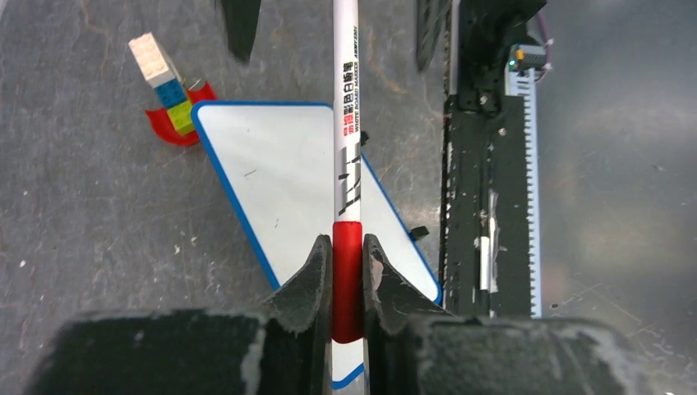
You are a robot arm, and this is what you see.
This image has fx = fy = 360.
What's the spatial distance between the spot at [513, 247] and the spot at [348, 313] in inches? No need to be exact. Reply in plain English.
roughly 17 inches
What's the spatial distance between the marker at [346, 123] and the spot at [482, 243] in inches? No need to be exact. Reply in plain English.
roughly 16 inches
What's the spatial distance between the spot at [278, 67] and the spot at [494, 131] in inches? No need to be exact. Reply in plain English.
roughly 13 inches
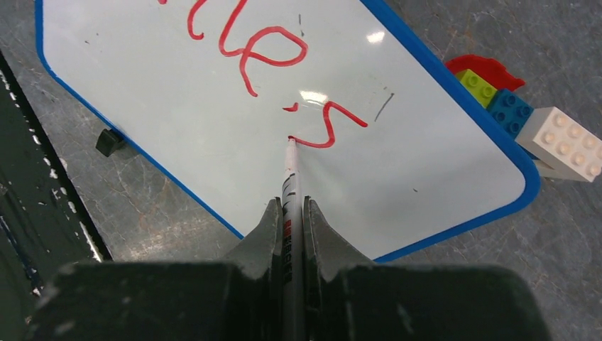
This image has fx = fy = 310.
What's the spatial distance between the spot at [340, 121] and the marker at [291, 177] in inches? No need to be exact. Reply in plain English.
roughly 2 inches
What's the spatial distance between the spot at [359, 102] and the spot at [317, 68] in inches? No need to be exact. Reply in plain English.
roughly 1 inch
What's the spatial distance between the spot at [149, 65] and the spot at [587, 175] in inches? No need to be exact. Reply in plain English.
roughly 13 inches
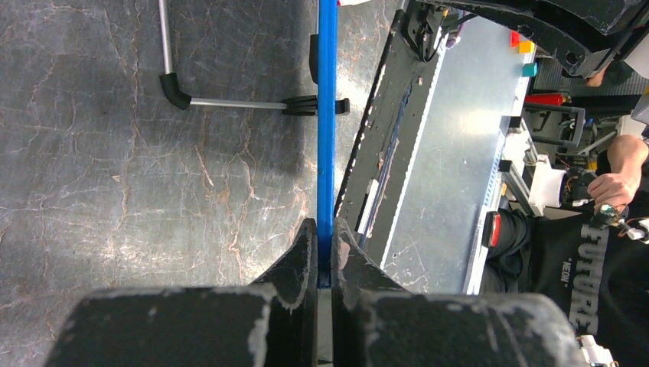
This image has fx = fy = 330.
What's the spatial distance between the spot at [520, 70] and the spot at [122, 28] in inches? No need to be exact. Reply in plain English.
roughly 34 inches
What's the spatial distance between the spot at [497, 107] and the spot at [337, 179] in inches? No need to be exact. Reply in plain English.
roughly 20 inches
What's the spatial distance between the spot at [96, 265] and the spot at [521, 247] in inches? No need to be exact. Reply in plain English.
roughly 44 inches
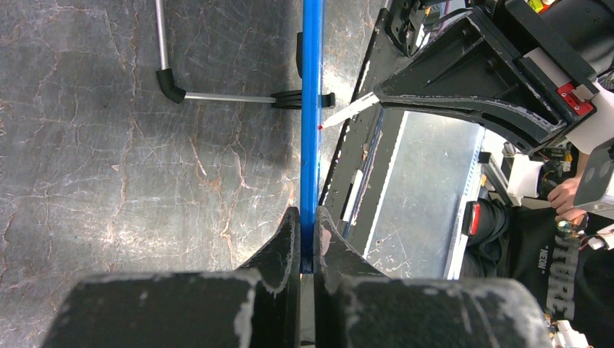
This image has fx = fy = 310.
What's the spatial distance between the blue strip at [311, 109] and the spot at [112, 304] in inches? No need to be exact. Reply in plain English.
roughly 3 inches
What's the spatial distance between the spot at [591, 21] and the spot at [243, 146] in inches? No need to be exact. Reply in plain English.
roughly 10 inches
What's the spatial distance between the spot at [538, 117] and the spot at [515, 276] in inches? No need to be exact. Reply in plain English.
roughly 38 inches
